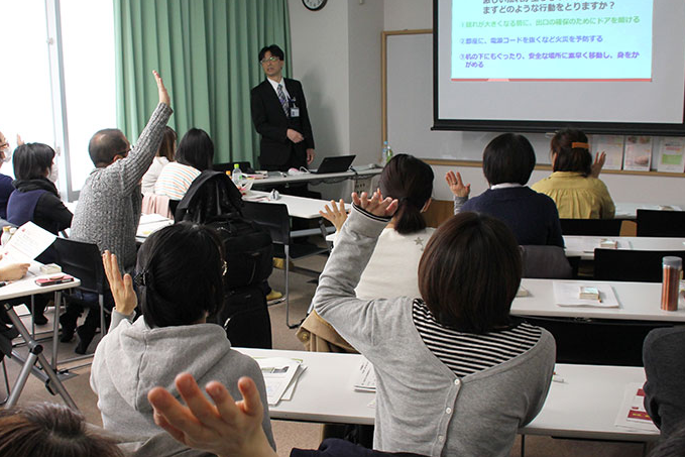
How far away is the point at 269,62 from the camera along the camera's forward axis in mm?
7413

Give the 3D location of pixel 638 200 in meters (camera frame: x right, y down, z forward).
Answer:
(2.63, -0.25, 7.30)

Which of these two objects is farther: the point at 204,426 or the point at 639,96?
the point at 639,96

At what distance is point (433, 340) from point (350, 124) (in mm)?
6316

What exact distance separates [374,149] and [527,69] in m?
1.83

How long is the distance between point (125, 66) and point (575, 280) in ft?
14.5

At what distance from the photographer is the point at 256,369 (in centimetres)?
184

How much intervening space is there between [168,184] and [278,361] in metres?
2.68

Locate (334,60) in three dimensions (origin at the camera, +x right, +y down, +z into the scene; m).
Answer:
(-0.09, -1.68, 7.93)

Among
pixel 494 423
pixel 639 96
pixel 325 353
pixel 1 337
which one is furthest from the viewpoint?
pixel 639 96

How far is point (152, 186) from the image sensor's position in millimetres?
5483

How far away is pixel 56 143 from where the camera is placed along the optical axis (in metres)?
6.22

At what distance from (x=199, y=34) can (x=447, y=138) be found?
8.84ft

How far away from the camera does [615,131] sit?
7.03 m

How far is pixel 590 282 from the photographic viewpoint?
11.5ft

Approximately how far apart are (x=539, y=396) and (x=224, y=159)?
5.94 m

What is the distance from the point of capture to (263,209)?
533 centimetres

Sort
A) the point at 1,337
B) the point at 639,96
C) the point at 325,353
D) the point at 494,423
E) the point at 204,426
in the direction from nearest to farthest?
the point at 204,426, the point at 494,423, the point at 325,353, the point at 1,337, the point at 639,96

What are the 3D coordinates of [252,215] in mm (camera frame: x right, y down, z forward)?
(-622, -91, 5440)

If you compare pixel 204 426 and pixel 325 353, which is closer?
pixel 204 426

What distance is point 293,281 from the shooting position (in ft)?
21.1

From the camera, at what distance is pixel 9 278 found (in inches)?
137

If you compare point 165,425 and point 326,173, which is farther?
point 326,173
